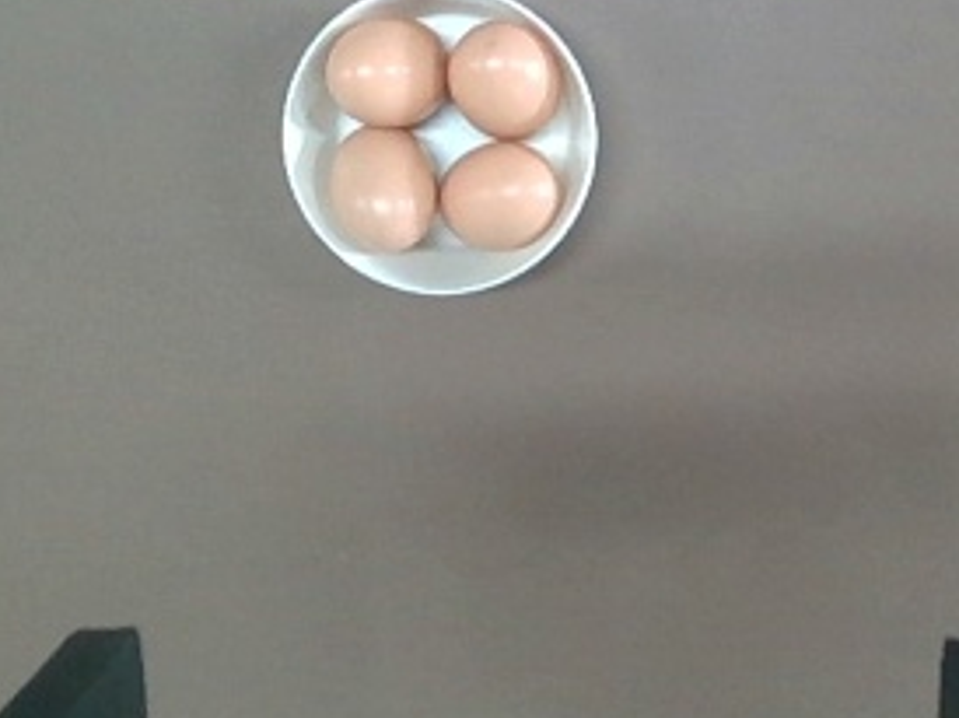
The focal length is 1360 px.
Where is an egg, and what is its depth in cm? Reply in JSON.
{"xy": [383, 64], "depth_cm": 50.3}
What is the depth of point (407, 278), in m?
0.529
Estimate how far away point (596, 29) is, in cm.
55.2
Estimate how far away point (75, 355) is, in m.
0.571
